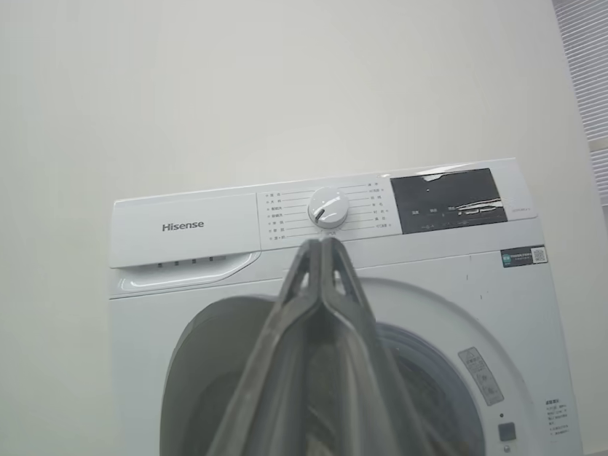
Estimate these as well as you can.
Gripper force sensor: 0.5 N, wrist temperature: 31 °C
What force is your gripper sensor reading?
My gripper force sensor reads 0.5 N.
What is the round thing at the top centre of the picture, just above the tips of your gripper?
A white control knob
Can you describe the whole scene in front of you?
A white front-loading washing machine stands against a plain pale wall, with its round door open. Your grey gripper fingers reach up from the bottom of the view with their tips together in front of it. Part of a window blind shows at the top right.
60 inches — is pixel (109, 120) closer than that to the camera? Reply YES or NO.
YES.
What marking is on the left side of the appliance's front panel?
The brand name "Hisense" is printed there in dark letters.
